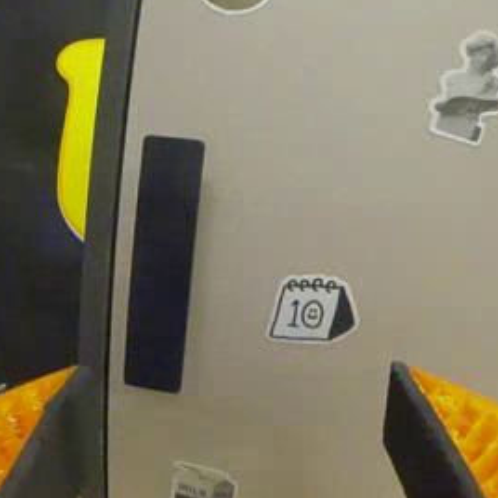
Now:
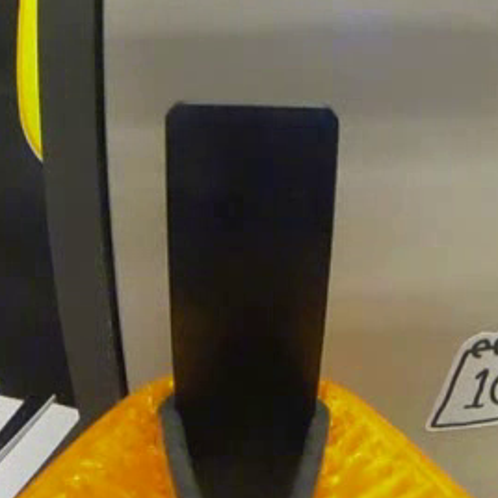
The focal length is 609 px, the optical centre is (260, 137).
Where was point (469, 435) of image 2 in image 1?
[294, 346]
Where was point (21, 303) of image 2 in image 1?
[31, 340]
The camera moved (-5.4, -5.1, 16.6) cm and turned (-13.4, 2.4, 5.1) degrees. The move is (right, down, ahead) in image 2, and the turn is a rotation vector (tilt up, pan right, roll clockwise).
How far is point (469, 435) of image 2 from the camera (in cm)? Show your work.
Match in image 1: (294, 346)
Lens distortion: too large to triangulate
Estimated depth ~ 15.7 cm
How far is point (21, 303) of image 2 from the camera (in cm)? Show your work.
Match in image 1: (31, 340)
Lens distortion: too large to triangulate
Estimated depth ~ 64.4 cm
